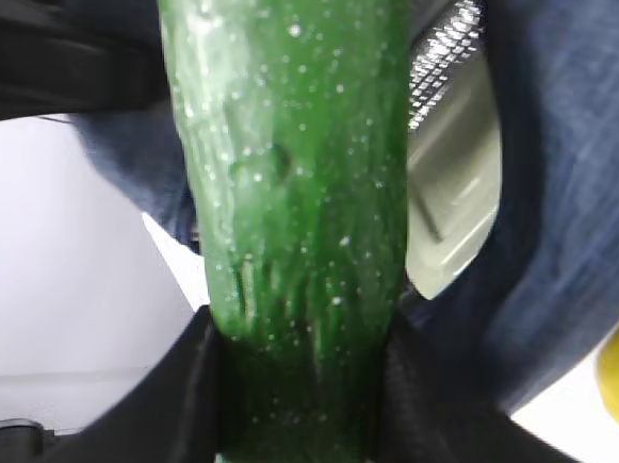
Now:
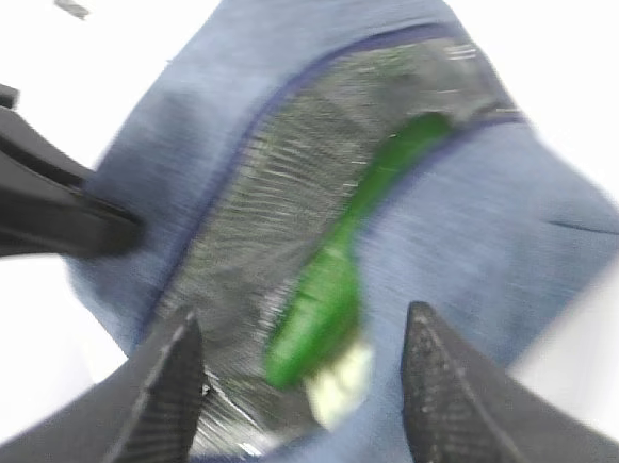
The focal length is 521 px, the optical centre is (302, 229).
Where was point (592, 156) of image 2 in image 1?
out of view
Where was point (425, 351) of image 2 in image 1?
on the gripper
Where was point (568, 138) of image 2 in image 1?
out of view
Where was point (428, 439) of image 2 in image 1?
on the gripper
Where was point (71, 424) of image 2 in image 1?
on the gripper
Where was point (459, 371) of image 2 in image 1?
on the gripper
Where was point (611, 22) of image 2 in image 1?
out of view
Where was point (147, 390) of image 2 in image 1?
on the gripper
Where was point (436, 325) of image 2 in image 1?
on the gripper
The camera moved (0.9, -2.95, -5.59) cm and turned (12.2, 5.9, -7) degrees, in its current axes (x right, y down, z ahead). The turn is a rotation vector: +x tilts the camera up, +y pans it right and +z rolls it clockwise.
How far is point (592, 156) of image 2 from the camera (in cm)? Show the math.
Same point in image 1: out of view, so can't triangulate
Depth ≈ 29.9 cm
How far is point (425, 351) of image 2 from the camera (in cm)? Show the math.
Same point in image 1: it moves with the camera, so can't triangulate
Depth ≈ 9.9 cm
